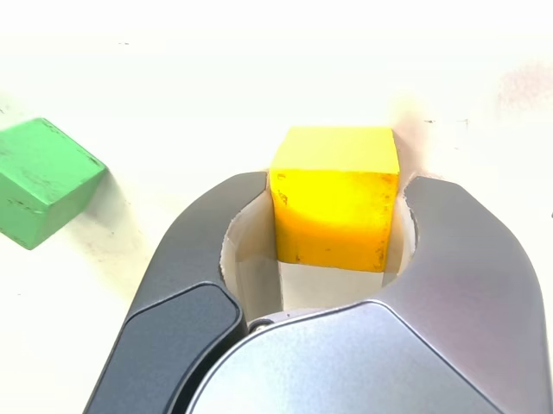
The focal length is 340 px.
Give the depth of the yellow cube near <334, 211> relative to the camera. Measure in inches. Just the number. 4.2
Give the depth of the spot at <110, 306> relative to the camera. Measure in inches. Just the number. 9.6
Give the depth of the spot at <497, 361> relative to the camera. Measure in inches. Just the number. 2.0
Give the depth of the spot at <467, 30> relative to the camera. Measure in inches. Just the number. 4.3
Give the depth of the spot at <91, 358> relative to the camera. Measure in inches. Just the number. 11.6
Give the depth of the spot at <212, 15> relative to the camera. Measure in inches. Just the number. 4.9
